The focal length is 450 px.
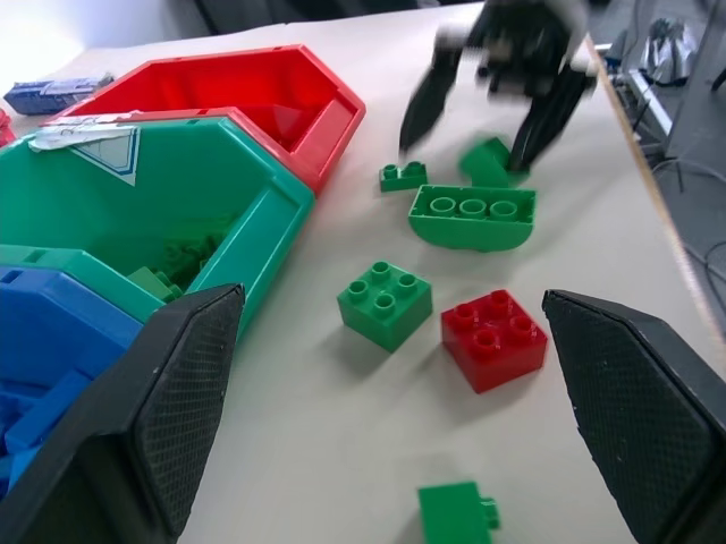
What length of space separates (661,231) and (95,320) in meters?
0.265

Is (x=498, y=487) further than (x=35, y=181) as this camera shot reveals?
No

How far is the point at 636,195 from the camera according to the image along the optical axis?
0.258m

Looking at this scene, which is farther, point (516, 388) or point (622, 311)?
point (516, 388)

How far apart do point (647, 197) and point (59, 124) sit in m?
0.356

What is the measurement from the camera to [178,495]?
0.067 m

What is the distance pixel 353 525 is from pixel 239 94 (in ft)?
1.082

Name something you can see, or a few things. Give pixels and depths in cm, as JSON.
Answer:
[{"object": "red brick", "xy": [495, 339], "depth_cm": 17.5}, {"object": "green bin", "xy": [272, 209], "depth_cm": 23.4}, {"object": "small green brick", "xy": [457, 511], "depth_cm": 13.8}]

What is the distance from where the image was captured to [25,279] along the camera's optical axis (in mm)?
150

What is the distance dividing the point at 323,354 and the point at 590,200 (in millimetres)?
179

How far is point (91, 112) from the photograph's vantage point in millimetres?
310

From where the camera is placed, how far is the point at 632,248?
0.228 metres

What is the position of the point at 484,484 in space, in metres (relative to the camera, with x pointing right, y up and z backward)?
(0.044, -0.074, -0.157)

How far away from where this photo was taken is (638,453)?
69 mm

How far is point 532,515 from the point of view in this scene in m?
0.146

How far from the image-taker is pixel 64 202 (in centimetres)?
27.2

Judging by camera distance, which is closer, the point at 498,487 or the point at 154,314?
the point at 154,314

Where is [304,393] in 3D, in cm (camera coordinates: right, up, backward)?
(-2.6, -5.4, -20.2)
